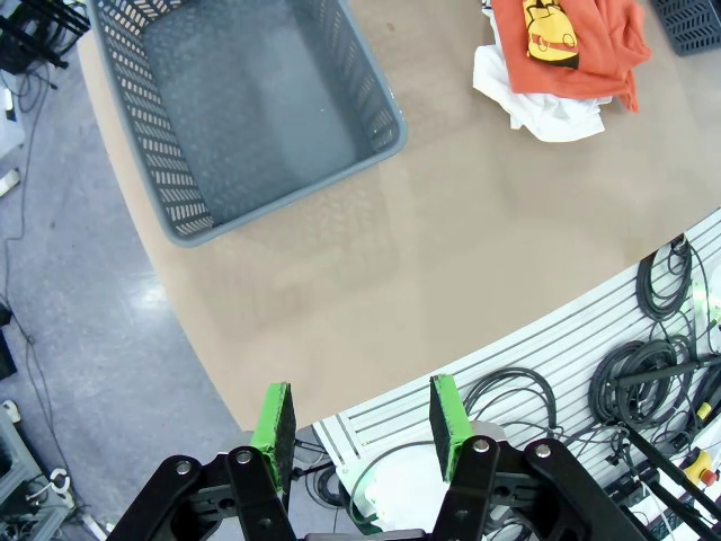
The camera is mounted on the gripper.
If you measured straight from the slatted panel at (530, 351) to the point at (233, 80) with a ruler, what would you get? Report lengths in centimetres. 61.8 centimetres
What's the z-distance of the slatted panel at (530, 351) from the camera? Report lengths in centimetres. 66.1 centimetres
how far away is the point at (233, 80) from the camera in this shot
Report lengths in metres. 0.415 metres
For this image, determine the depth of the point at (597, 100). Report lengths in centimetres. 42.9 centimetres
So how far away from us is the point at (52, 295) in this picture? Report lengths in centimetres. 127.6 centimetres
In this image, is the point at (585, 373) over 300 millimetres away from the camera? Yes
